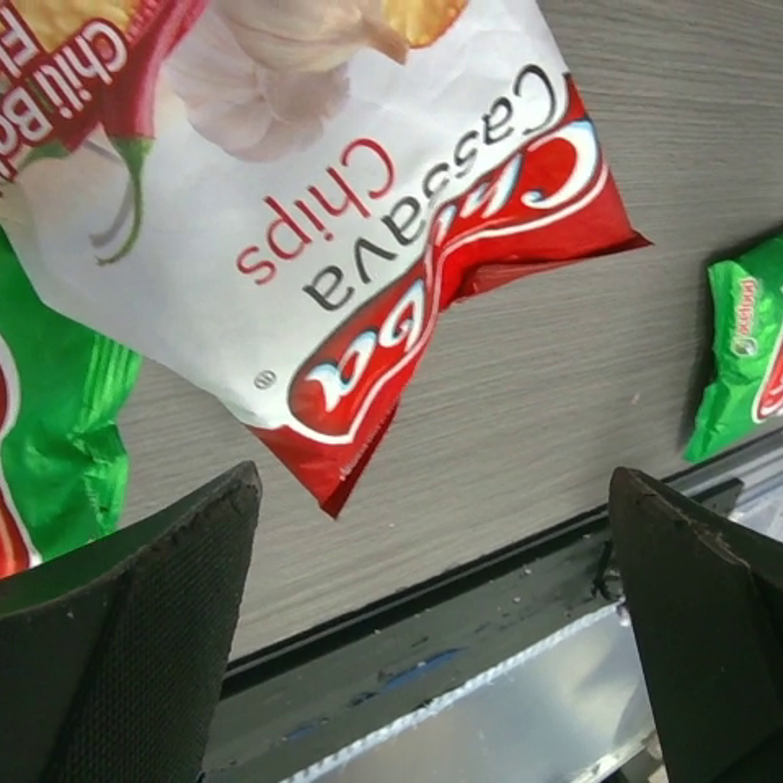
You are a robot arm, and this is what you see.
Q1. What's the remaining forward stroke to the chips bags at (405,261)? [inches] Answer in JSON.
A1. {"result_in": 1.9}

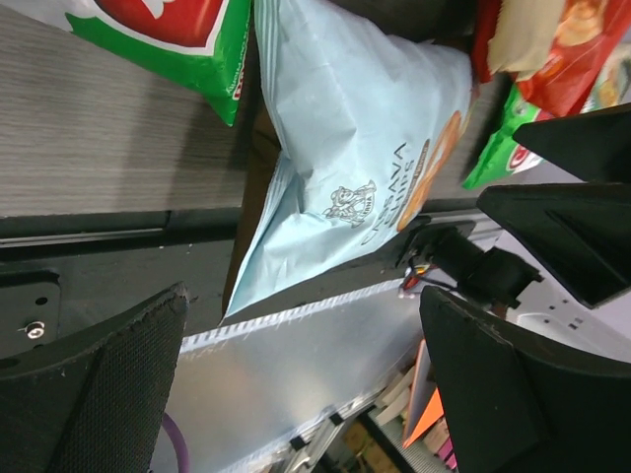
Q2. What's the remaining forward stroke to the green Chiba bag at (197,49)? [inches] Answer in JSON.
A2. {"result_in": 2.2}

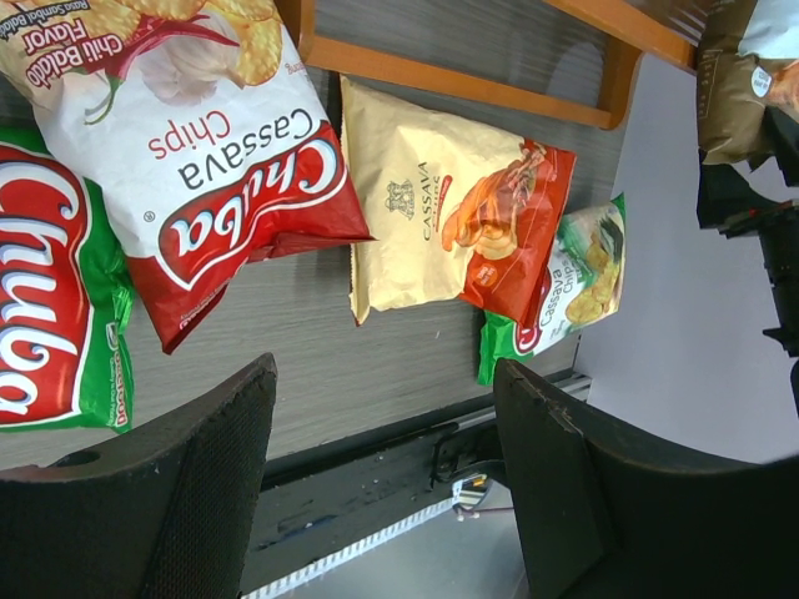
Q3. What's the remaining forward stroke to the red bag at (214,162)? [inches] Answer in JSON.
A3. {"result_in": 5.3}

